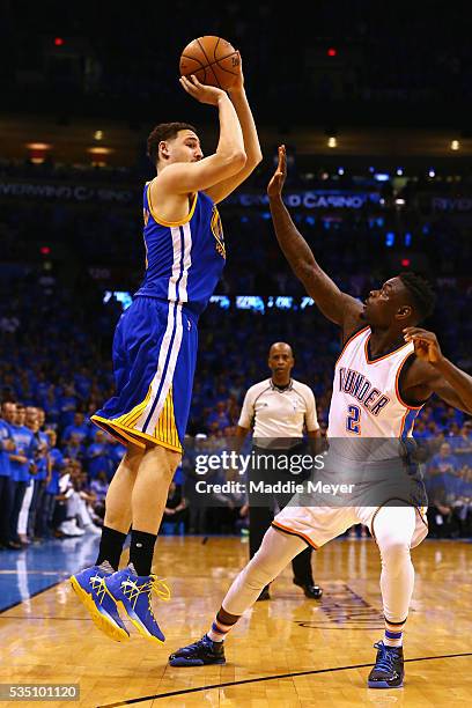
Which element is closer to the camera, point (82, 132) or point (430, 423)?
point (430, 423)

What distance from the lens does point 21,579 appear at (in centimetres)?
890

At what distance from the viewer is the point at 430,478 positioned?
16.2m

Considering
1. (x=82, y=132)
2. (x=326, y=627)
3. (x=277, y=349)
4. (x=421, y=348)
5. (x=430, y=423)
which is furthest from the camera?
(x=82, y=132)

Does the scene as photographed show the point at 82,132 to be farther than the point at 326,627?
Yes

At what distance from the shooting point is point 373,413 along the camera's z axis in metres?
4.91

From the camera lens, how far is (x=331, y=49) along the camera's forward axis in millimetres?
32812

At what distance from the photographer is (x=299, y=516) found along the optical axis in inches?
194

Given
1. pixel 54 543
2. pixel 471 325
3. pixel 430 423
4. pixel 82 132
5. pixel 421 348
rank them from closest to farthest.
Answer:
1. pixel 421 348
2. pixel 54 543
3. pixel 430 423
4. pixel 471 325
5. pixel 82 132

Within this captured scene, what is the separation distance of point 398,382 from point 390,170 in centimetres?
3003

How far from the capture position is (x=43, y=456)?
13.9 meters

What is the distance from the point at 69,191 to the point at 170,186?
2620 centimetres

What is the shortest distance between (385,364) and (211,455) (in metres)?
10.1

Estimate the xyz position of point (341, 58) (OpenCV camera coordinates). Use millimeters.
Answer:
(3613, -10089, 32906)

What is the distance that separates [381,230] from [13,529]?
1902 centimetres

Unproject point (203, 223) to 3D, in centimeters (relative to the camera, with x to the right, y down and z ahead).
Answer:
(-16, -64, 478)

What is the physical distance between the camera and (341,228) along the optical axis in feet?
96.1

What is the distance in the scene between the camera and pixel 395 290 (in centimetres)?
500

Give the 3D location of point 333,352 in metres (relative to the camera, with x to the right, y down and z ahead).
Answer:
(2.54, -0.05, 25.06)

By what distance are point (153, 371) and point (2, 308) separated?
21.6 metres

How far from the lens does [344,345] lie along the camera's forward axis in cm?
533

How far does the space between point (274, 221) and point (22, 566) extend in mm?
6278

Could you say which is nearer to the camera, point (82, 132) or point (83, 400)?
point (83, 400)
